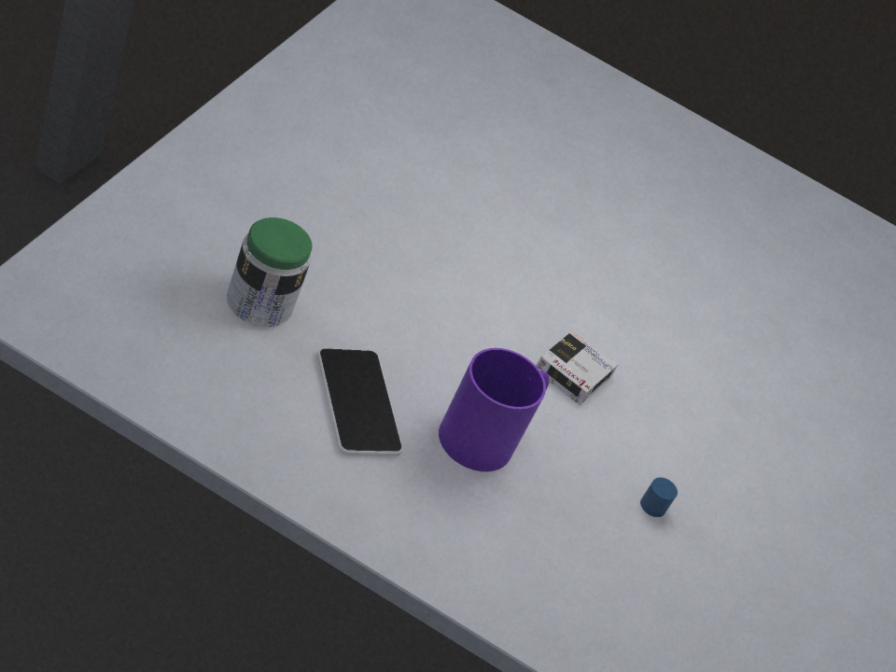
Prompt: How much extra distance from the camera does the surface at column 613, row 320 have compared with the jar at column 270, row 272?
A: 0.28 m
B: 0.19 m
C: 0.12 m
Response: A

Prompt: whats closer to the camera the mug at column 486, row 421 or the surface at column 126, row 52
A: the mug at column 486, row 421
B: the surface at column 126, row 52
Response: A

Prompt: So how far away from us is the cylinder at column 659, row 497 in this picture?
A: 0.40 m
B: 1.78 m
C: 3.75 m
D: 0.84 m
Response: B

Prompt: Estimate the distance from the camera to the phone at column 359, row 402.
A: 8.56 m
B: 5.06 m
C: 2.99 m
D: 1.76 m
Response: D

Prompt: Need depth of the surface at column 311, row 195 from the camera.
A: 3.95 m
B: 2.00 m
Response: B

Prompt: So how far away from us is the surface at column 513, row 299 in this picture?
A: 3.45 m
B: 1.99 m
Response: B

